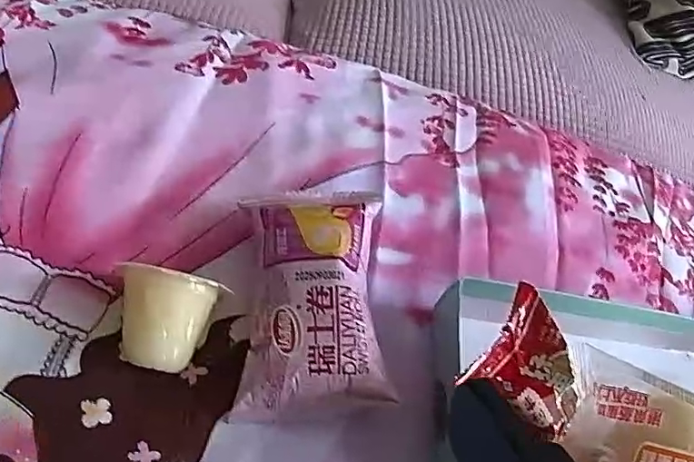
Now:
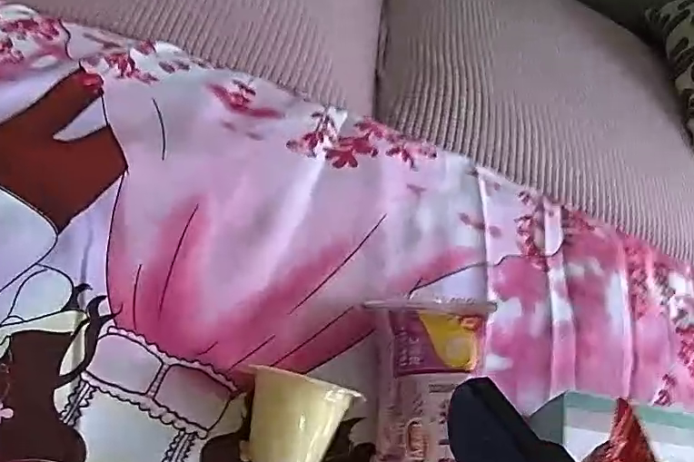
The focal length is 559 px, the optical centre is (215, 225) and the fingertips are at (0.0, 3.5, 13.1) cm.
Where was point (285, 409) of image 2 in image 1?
[150, 303]
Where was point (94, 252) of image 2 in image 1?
out of view
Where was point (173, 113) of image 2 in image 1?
[66, 51]
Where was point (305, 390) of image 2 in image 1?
[169, 283]
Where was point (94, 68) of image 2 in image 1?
out of view
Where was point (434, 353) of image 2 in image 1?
[301, 241]
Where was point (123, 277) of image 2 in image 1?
[11, 200]
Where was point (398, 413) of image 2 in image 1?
[267, 303]
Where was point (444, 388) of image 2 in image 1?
[311, 275]
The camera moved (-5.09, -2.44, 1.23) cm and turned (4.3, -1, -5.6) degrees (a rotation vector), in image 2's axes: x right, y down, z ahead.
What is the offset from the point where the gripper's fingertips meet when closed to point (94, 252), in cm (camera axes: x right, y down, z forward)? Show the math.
In image 1: out of view, so can't triangulate
Estimated depth ≈ 24.3 cm
Right of the camera = (x − centre x) × depth / focal length = (94 − 215) × 24.3 / 559 = -5.3 cm
Down from the camera = (y − centre y) × depth / focal length = (252 − 225) × 24.3 / 559 = 1.2 cm
From the fingertips = (right, down, depth) − fingertips = (-5.3, 1.2, 24.3) − (0.0, 3.5, 13.1) = (-5.3, -2.3, 11.2) cm
Would the fingertips close on that exact spot? no
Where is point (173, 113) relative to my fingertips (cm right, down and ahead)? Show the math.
In image 1: (66, 51)
Lens distortion: too large to triangulate
Estimated depth ≈ 31.6 cm
Right of the camera ≈ -2.4 cm
Down from the camera ≈ -6.5 cm
From the fingertips = (right, down, depth) − fingertips = (-2.4, -6.5, 31.6) − (0.0, 3.5, 13.1) = (-2.4, -10.0, 18.5) cm
Would the fingertips close on that exact spot? no
